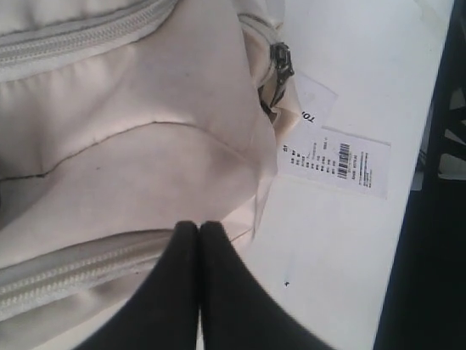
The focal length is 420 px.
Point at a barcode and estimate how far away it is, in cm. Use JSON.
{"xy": [344, 153], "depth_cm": 35.5}
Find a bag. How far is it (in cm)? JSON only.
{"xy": [114, 83], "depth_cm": 14.4}
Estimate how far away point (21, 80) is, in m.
0.14
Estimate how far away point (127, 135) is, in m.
0.14
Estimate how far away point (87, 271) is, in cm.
12.3
